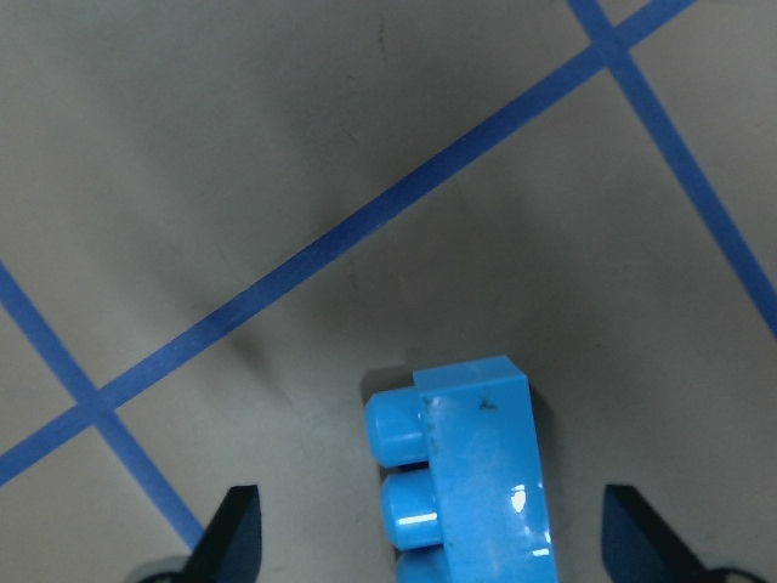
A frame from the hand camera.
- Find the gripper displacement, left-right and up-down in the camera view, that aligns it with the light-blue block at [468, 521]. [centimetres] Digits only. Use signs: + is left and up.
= [-1.2, -1.8]
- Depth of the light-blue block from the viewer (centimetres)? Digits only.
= 18.1
